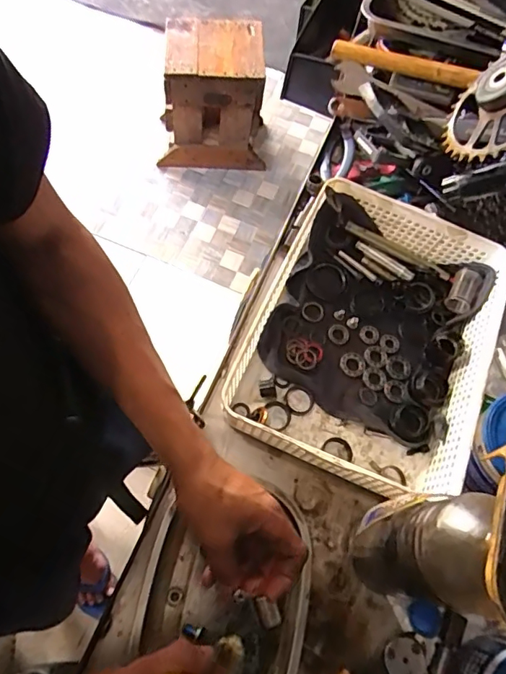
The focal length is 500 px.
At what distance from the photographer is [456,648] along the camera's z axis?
505mm

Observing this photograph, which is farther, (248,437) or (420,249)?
(420,249)

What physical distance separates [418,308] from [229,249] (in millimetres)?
1094

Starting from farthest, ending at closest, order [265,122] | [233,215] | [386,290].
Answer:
[265,122]
[233,215]
[386,290]

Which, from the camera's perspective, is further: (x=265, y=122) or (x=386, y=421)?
(x=265, y=122)

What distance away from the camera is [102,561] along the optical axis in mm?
1233

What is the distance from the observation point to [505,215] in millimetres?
671

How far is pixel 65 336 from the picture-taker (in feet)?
1.41

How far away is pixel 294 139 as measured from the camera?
187.3 cm

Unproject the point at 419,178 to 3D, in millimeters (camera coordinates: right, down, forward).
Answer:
(232, -223, 701)

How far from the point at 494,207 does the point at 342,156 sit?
0.733 feet

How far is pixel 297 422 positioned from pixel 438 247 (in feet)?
0.95

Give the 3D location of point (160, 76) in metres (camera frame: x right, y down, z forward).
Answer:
(-0.381, -1.076, 1.991)

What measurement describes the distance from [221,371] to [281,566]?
228 millimetres

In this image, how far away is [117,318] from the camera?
17.15 inches

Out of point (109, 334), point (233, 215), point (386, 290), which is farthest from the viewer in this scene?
point (233, 215)

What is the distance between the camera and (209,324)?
1.62 m

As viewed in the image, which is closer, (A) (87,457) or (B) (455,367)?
(A) (87,457)

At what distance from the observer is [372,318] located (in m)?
0.63

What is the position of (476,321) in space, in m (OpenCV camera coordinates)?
(0.269, -0.019, 0.617)

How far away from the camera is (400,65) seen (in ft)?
2.55

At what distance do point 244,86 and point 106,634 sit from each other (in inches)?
57.35

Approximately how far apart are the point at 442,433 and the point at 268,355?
209mm
